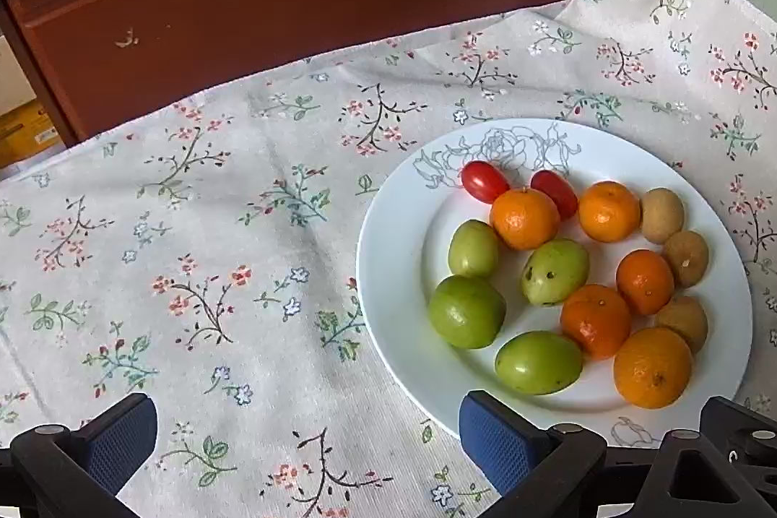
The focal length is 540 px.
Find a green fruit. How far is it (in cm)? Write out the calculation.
Pixel: (466, 311)
Opposite edges: (432, 295), (500, 328)
Size in pixels = sqrt((500 - 432)^2 + (328 - 295)^2) = 76 px
Actual size: about 3.2 cm
Distance from the camera = focal length * actual size / size in pixels = 540 * 3.2 / 76 = 22.7 cm
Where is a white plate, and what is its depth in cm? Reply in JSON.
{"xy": [414, 216], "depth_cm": 26.8}
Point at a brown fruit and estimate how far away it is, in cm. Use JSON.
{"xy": [687, 251], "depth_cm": 21.3}
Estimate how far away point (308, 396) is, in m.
0.234
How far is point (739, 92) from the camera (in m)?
0.267
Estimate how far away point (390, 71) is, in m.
0.346
